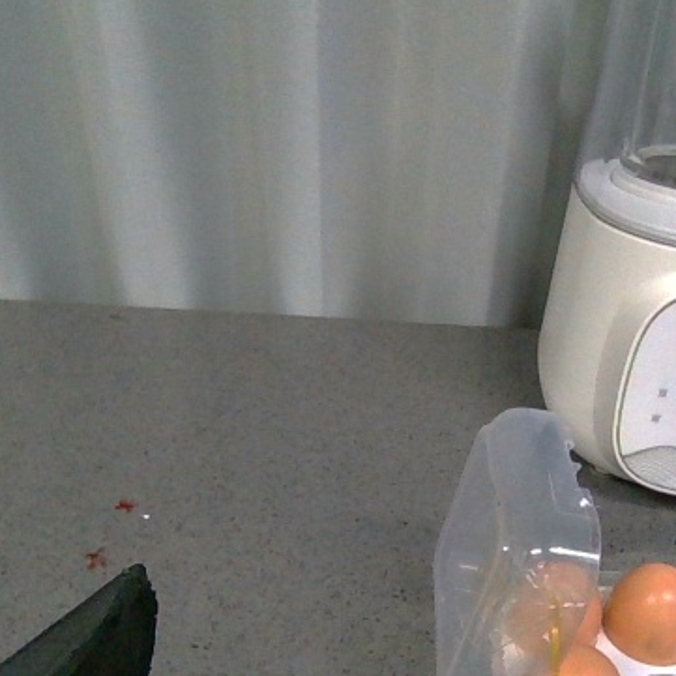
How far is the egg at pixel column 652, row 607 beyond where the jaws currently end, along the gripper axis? 16.4cm
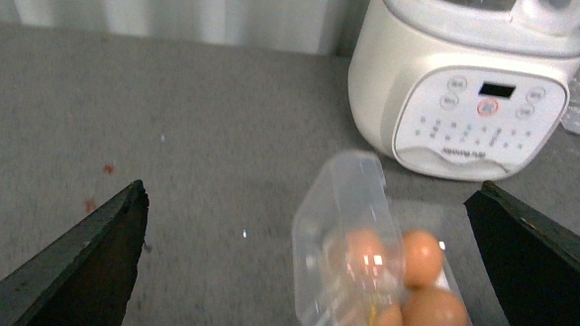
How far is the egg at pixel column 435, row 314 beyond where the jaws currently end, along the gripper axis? 8.1cm
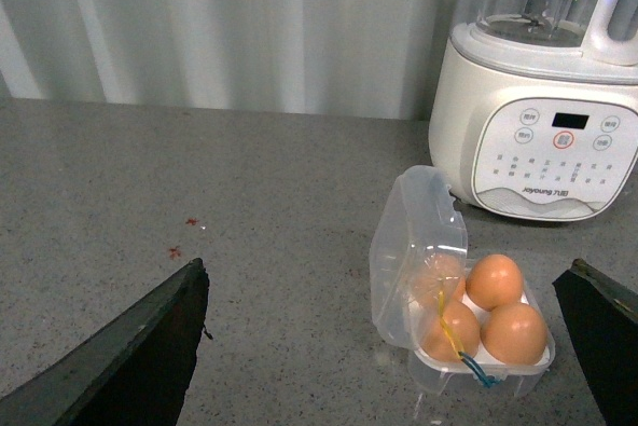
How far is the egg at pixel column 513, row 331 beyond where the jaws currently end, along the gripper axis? 12.0cm
